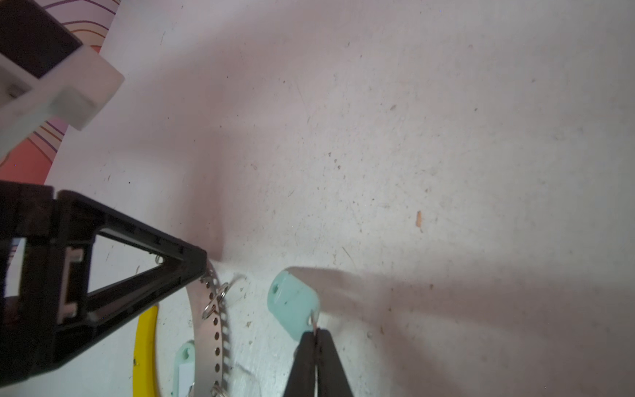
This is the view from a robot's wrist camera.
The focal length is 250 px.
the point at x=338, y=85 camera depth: 16.3 centimeters
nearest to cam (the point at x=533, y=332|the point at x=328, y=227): the point at x=533, y=332
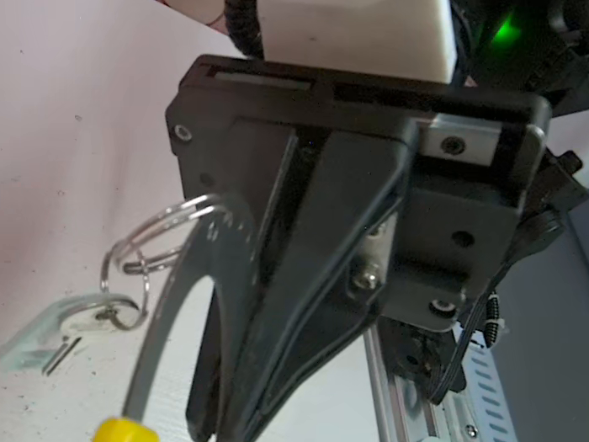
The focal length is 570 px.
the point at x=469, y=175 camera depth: 17.6 centimeters
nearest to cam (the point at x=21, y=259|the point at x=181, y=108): the point at x=181, y=108
